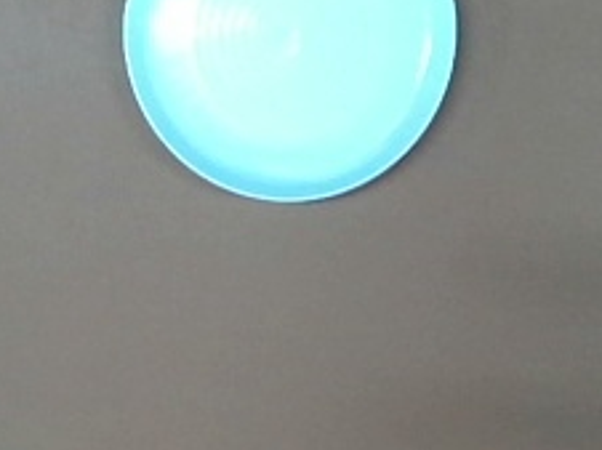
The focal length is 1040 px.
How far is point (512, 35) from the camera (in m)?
0.587
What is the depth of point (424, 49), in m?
0.577
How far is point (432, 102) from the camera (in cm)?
58.1
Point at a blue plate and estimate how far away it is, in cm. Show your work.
Position in the image: (294, 30)
Edges: (123, 30), (456, 30)
Size in pixels = 456 - 123 = 333 px
True size ≈ 18.6 cm
Distance = focal length × true size / size in pixels = 1040 × 18.6 / 333 = 58.1 cm
